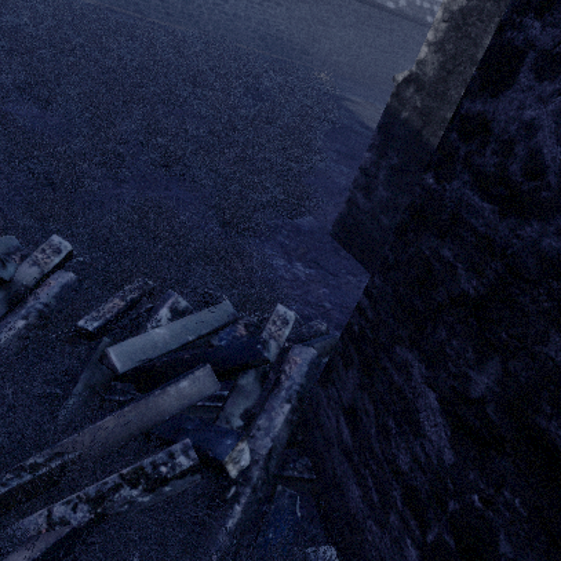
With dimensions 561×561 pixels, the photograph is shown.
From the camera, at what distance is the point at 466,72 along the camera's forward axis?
4.84m

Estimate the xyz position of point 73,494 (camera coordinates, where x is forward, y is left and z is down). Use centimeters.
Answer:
(213, 105, 109)

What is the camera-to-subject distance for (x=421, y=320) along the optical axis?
218 cm

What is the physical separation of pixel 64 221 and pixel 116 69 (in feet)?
20.6

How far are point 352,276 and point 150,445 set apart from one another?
12.6ft

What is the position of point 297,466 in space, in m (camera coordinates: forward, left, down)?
(3.04, -0.12, 1.34)

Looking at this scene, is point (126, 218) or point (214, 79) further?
point (214, 79)

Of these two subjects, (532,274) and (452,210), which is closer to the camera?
(532,274)

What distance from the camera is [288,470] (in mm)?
2996

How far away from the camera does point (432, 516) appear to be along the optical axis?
1942mm

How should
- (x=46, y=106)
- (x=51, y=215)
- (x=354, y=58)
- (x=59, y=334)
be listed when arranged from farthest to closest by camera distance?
(x=354, y=58) > (x=46, y=106) > (x=51, y=215) > (x=59, y=334)

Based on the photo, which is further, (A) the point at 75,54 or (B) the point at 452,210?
(A) the point at 75,54

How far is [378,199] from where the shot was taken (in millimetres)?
5920

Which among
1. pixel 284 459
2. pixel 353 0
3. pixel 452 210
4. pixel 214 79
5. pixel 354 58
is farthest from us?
pixel 354 58

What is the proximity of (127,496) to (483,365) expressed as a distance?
184 cm

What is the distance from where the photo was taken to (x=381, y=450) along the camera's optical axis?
234cm

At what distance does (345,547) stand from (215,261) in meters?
3.01

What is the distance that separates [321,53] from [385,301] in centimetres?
2037

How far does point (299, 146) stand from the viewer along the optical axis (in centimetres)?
847

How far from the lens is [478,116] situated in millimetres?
2005

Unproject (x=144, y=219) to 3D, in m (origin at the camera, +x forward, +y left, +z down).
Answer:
(4.84, 1.48, -0.63)

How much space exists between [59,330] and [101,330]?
284 millimetres

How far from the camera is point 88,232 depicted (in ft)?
14.2
